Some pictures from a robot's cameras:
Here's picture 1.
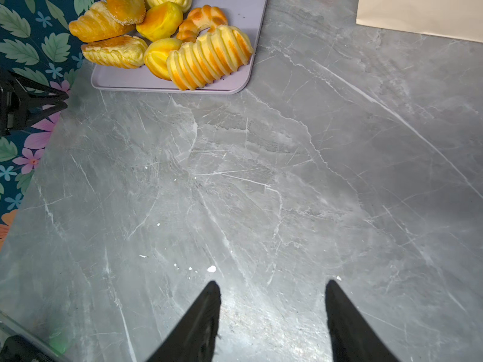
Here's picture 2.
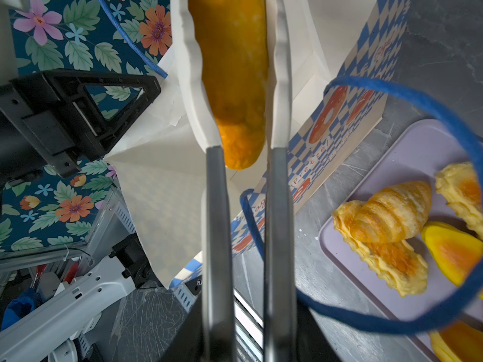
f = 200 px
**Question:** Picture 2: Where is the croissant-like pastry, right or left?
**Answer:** right

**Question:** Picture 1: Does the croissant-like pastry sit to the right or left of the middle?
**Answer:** left

